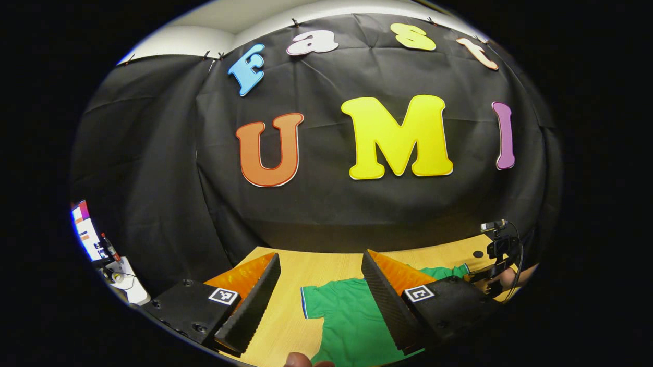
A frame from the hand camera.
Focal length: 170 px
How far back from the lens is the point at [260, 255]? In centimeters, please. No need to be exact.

Approximately 62 cm.

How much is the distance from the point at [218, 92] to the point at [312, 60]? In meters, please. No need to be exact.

It comes to 0.51 m.

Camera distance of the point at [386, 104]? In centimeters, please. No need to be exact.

45 cm or so.

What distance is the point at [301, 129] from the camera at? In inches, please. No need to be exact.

Around 22 in.

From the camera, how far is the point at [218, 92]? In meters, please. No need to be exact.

Somewhere near 0.60 m.

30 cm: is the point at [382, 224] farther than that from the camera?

yes

